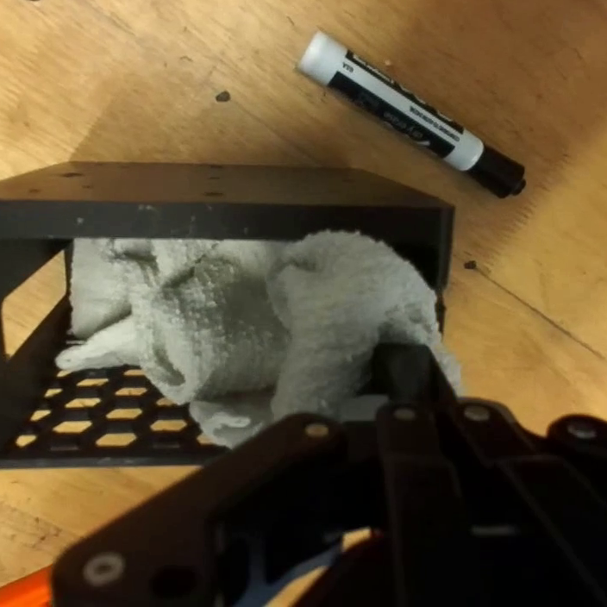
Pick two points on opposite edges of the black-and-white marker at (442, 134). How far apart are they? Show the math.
True span ≈ 11.8 cm
Edge pixels: (306, 49), (524, 186)
Span in the image = √((524 - 306)² + (186 - 49)²) = 257 px
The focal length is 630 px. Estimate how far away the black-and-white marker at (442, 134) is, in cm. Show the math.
Distance from the camera = focal length × true span / span in the image = 630 × 11.8 / 257 = 28.9 cm
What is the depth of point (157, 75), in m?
0.282
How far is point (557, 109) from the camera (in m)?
0.303
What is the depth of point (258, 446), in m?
0.115
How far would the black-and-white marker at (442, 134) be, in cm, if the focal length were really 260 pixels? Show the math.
Distance from the camera = focal length × true span / span in the image = 260 × 11.8 / 257 = 11.9 cm
